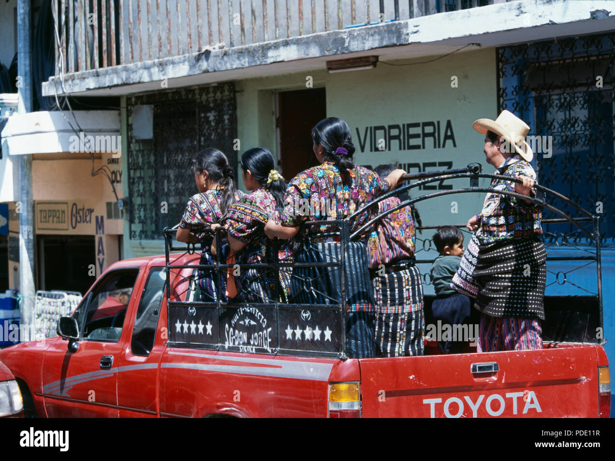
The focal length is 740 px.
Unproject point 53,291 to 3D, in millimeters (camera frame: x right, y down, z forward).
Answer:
(-3140, 757, 9198)

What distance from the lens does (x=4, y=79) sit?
470 inches

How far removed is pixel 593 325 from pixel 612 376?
2428 mm

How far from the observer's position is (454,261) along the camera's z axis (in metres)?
4.91

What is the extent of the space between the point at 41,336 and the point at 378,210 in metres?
6.44

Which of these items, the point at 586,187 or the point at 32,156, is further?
the point at 32,156

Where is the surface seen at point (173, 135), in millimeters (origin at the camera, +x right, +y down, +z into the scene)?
(-1795, -1271, 9936)

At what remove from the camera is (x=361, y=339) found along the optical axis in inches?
148

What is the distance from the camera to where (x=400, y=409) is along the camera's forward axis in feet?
11.4

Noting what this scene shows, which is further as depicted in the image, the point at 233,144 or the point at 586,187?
the point at 233,144

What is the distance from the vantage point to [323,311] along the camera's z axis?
11.8 feet

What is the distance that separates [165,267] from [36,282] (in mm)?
7763

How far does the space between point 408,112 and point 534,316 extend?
414 cm

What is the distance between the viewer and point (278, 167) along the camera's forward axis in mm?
9173

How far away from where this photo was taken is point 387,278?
403cm

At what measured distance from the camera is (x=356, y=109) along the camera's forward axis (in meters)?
8.22

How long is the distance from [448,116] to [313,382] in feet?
15.4

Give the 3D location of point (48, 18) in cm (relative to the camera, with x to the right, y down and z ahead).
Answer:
(-376, -307, 1076)

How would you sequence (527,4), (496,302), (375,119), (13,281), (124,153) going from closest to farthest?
(496,302), (527,4), (375,119), (124,153), (13,281)

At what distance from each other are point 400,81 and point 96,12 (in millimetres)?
4234

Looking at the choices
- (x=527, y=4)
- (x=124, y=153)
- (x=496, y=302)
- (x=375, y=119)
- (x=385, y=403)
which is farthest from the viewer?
(x=124, y=153)

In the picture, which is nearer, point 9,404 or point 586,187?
point 9,404

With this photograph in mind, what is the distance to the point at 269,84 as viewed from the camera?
899cm
